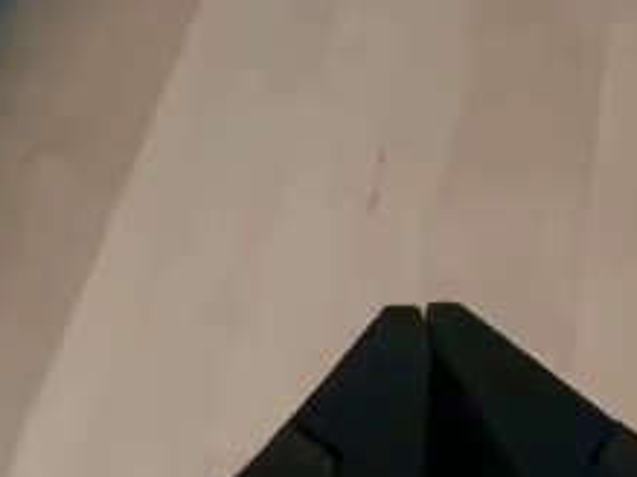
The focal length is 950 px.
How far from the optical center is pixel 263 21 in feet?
1.058

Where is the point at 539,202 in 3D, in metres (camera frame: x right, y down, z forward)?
(0.069, -0.012, 0.296)

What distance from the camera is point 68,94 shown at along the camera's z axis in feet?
0.990

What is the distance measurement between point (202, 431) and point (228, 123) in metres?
0.100

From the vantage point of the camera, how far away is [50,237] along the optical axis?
278 millimetres

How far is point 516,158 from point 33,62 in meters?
0.161

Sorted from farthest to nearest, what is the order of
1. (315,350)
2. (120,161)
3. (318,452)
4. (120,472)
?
1. (120,161)
2. (315,350)
3. (120,472)
4. (318,452)

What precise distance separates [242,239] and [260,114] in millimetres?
46

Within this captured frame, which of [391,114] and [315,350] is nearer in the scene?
[315,350]

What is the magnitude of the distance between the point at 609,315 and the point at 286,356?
0.315ft

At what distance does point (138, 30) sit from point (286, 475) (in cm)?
27.1

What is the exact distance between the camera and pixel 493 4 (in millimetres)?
334

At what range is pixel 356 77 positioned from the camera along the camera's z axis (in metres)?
0.314

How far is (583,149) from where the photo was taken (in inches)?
12.09

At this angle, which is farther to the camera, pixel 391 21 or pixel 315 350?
pixel 391 21

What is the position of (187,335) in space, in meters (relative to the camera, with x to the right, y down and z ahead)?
(-0.037, 0.027, 0.267)

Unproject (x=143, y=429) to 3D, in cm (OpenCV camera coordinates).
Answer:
(-4.7, 5.1, 25.4)

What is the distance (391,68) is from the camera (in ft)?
1.040

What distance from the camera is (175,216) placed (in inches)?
11.19

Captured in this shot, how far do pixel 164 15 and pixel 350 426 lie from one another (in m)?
0.268

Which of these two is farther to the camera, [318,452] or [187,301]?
[187,301]

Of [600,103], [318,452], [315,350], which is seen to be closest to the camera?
[318,452]

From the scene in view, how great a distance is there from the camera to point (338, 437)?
0.073 metres
